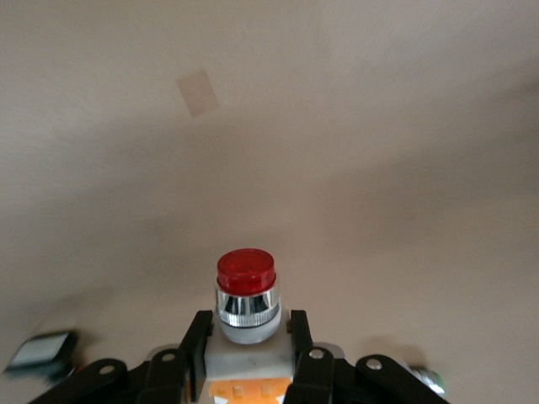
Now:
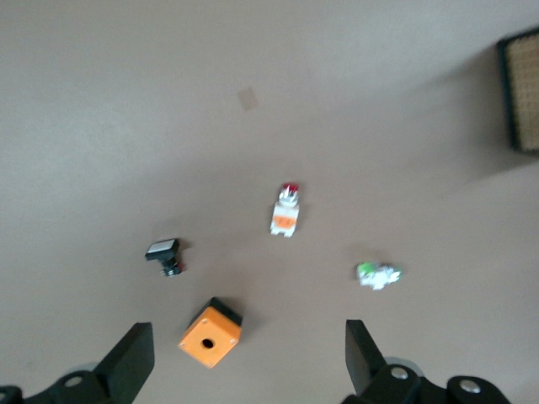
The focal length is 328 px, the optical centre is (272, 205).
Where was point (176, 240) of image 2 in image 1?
[71, 334]
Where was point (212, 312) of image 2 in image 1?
out of view
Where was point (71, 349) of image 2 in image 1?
out of view
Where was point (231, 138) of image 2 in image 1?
[166, 165]
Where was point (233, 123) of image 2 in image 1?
[170, 137]
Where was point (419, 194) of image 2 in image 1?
[486, 266]
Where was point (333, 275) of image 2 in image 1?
hidden
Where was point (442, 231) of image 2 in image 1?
[510, 320]
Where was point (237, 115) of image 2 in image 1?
[179, 123]
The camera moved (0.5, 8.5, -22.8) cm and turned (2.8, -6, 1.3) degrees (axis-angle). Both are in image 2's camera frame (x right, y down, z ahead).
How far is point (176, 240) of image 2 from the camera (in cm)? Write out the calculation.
Same point in image 1: (71, 334)
Lens distortion: small
With the camera's turn undone = (71, 334) rotated by (-2.8, 6, -1.3) degrees = (115, 349)
Disparity in y = 349 − 240 = 109 px
Pixels from centre = 349 − 205 = 144 px
Depth = (focal length × move down − pixels from centre × move ahead) / disparity = (328 × 8.5 − 144 × (-22.8)) / 109 = (2788 − (-3283.2)) / 109 = 6071.2 / 109 = 55.7 cm
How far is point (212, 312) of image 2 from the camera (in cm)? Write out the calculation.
Same point in image 1: out of view, so can't triangulate
Depth ≈ 55.1 cm
